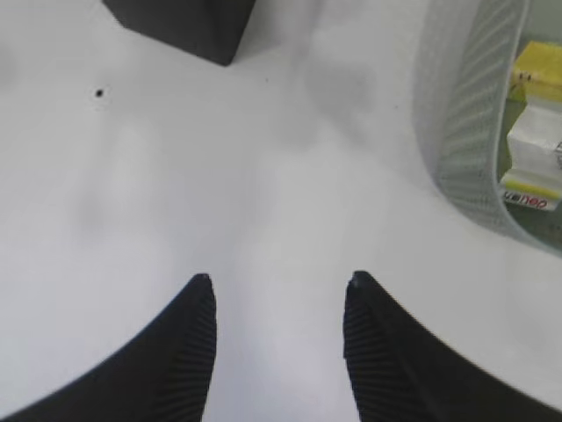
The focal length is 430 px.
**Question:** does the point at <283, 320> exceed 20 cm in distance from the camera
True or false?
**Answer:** True

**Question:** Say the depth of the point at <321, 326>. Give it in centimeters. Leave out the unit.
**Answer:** 27.1

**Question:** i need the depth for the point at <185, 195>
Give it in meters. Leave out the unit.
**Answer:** 0.268

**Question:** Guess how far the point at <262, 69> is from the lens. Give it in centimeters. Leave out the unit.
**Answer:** 27.1

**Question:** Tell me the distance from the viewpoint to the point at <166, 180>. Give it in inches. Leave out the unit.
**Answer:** 10.5

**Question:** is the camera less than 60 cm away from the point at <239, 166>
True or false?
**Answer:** True

